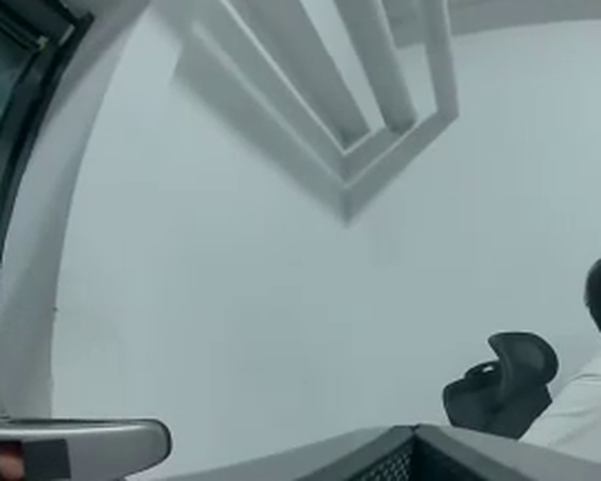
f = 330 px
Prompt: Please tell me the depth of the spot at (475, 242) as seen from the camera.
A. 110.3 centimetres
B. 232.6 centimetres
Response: A.

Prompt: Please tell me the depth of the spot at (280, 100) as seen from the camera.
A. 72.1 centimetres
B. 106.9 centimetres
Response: B.

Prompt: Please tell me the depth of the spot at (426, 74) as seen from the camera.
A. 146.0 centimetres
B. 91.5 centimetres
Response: A.

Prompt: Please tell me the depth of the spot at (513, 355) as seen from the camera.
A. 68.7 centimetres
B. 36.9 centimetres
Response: A.

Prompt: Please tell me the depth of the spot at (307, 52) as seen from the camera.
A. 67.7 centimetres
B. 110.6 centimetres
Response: B.

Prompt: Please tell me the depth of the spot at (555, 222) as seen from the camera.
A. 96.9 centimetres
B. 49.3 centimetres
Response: A.

